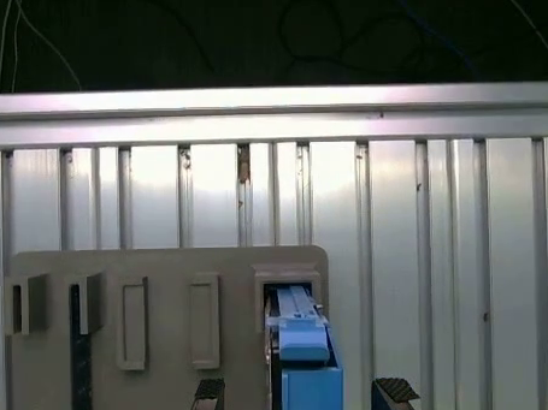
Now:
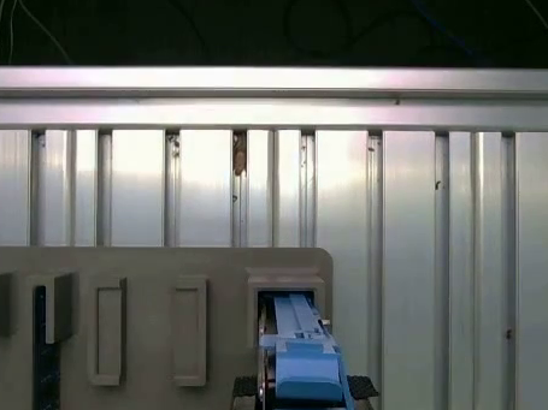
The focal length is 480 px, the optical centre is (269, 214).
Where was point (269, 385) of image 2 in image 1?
[273, 351]
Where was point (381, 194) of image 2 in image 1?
[369, 196]
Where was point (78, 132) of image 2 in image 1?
[101, 149]
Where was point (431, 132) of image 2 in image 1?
[412, 141]
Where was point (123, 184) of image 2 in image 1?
[142, 194]
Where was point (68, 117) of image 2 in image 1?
[91, 136]
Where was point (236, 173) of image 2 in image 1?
[241, 182]
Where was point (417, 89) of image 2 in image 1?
[398, 104]
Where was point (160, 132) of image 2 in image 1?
[173, 147]
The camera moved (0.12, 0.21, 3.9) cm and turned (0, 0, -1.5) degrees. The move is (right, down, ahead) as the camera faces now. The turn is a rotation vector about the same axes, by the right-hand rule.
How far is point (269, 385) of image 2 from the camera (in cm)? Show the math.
Same point in image 1: (273, 351)
Lens distortion: small
With the camera's turn undone = (273, 351) rotated by (0, 0, 1.5) degrees = (269, 351)
Shift in y = 351 - 385 = -34 px
Pixels from centre = 351 - 214 = 137 px
Depth = (focal length * move down - pixels from centre * move ahead) / shift = (480 * 0.21 - 137 * 3.9) / (-34) = (100.8 - 534.3) / (-34) = -433.5 / (-34) = 12.8 cm
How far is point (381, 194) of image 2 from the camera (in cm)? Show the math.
Same point in image 1: (369, 196)
Lens distortion: small
With the camera's turn undone = (369, 196) rotated by (0, 0, 1.5) degrees = (369, 199)
Shift in x = 369 - 381 = -12 px
Pixels from centre = 369 - 269 = 100 px
Depth = (focal length * move right - pixels from centre * move ahead) / shift = (480 * 0.12 - 100 * 3.9) / (-12) = (57.6 - 390) / (-12) = -332.4 / (-12) = 27.7 cm
